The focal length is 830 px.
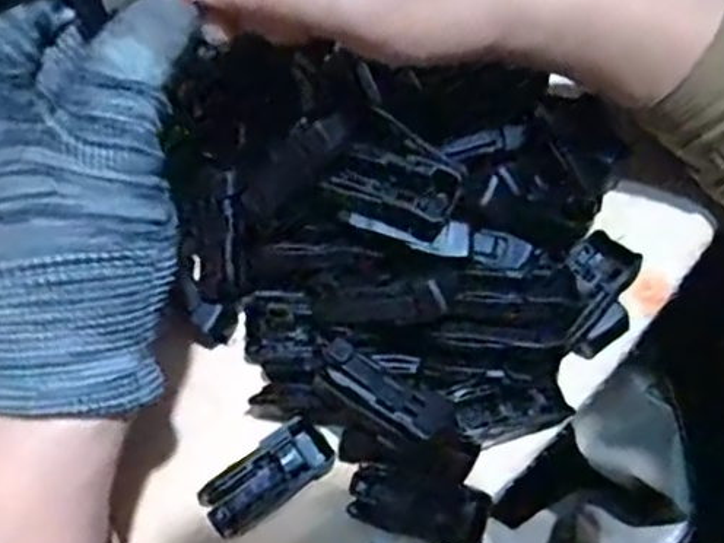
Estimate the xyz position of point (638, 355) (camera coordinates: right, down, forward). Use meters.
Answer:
(0.195, 0.059, 0.570)

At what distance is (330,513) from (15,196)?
6.06 inches

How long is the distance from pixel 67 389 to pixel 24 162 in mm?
56

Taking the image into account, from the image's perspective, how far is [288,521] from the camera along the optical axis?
29.0 cm

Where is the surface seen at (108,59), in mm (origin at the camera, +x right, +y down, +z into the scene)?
(-65, -54, 217)

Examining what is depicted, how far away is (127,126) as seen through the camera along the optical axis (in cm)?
21.7

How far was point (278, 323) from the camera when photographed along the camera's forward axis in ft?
1.00

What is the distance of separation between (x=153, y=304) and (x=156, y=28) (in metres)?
0.07

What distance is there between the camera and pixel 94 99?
0.708 ft

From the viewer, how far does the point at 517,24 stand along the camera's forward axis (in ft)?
0.74

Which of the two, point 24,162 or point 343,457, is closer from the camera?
point 24,162

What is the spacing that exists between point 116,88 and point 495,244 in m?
0.13

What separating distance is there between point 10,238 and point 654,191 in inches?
9.10

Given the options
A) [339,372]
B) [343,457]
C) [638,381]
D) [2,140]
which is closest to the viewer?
[2,140]

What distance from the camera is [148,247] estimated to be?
215mm

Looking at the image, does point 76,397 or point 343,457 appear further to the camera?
point 343,457

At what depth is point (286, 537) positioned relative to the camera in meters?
0.29

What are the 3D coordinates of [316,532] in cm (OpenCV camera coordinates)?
(-1.6, 9.0, 28.8)

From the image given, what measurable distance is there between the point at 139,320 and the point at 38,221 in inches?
1.42

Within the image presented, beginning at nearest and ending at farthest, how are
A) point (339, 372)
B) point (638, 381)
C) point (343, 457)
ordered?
point (339, 372) → point (343, 457) → point (638, 381)

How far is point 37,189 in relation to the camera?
19.8 centimetres

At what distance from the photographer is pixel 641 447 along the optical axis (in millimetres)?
554

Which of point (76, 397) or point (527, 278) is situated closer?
point (76, 397)
